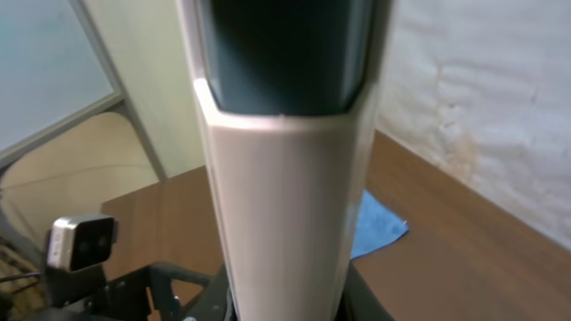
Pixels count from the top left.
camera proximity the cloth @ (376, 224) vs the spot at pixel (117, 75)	cloth @ (376, 224)
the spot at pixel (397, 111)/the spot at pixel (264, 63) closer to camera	spot at pixel (264, 63)
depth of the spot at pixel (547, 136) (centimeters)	46.4
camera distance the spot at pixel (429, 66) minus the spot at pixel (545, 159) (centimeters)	15.4
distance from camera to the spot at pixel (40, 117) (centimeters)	102.9
